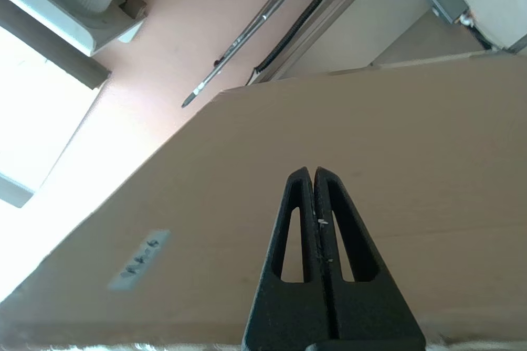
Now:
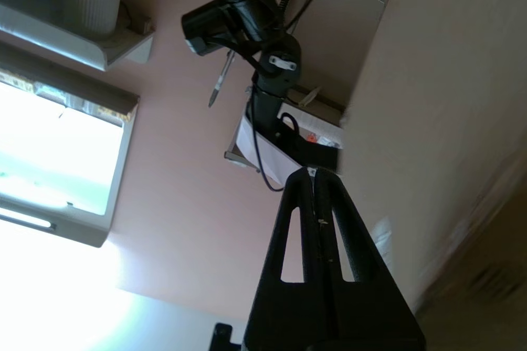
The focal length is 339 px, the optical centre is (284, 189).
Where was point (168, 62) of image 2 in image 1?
[152, 50]
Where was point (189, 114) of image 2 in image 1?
[159, 105]
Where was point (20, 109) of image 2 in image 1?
out of view
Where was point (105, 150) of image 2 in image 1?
[56, 113]
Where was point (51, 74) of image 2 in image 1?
[16, 20]
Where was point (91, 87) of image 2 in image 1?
[59, 48]
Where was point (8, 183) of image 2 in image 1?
out of view
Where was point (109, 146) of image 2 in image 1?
[63, 110]
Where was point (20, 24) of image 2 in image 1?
out of view
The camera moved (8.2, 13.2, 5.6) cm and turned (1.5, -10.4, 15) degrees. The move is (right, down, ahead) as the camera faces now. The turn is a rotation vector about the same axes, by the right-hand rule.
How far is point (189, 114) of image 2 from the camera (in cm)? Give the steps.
Same point in image 1: (159, 105)
Lens distortion: small
Without the rotation = (159, 105) rotated by (-1.5, 10.4, -15) degrees = (210, 144)
Disparity in y = 144 - 114 = 30 px
Pixels from centre = 144 - 189 = -45 px
Depth = (focal length · move down - pixels from centre · move ahead) / disparity = (339 · 13.2 - (-45) · 5.6) / 30 = (4474.8 - (-252)) / 30 = 4726.8 / 30 = 157.6 cm
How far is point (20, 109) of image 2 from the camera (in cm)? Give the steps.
Same point in image 1: out of view, so can't triangulate
Depth ≈ 153.9 cm
